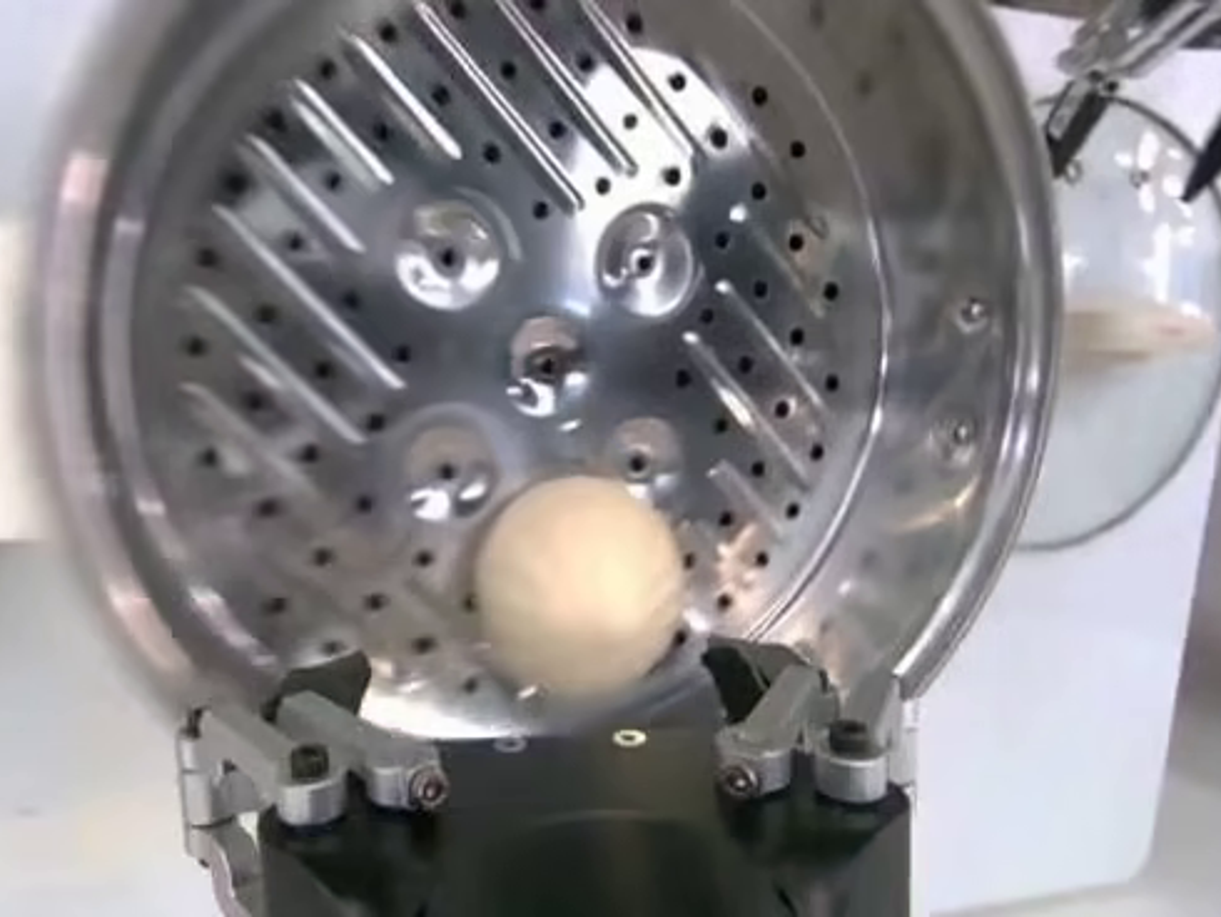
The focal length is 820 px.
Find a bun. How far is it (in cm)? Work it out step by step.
Location: (579, 584)
Edges: (579, 477), (579, 696)
Span in the image = 696 - 477 = 219 px
Physical span: about 7.5 cm
Distance from the camera = focal length * physical span / span in the image = 820 * 7.5 / 219 = 28.1 cm
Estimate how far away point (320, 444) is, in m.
0.28
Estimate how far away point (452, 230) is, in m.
0.28
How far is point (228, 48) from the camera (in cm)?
23.2
